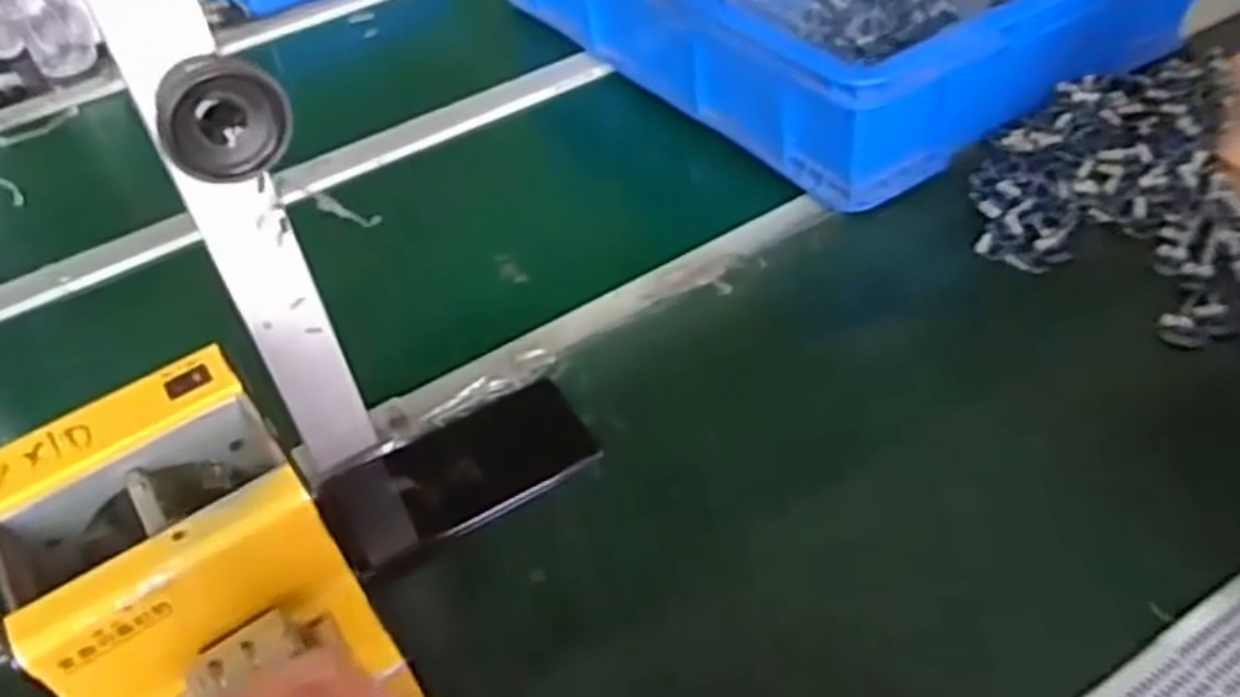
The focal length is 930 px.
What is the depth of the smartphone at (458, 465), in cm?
58.3
